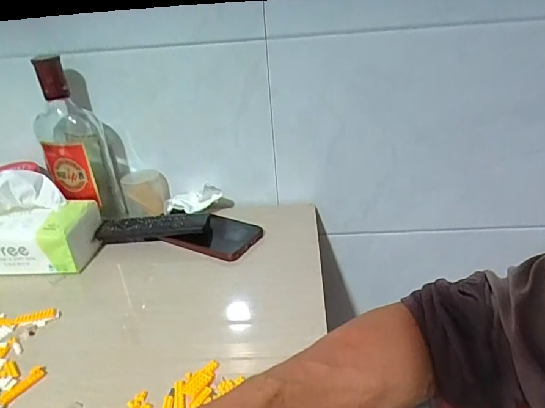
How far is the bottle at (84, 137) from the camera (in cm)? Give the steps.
Edge pixels: (45, 56), (105, 219)
Actual size ≈ 24.0 cm
Size in the image = √((105 - 45)² + (219 - 56)²) = 174 px
Focal length ≈ 450 px
Depth = focal length × actual size / size in the image = 450 × 24.0 / 174 = 62.1 cm
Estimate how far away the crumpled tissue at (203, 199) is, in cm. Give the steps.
Edge pixels: (164, 209), (233, 201)
Actual size ≈ 10.2 cm
Size in the image = √((233 - 164)² + (209 - 201)²) = 69 px
Depth = focal length × actual size / size in the image = 450 × 10.2 / 69 = 66.5 cm
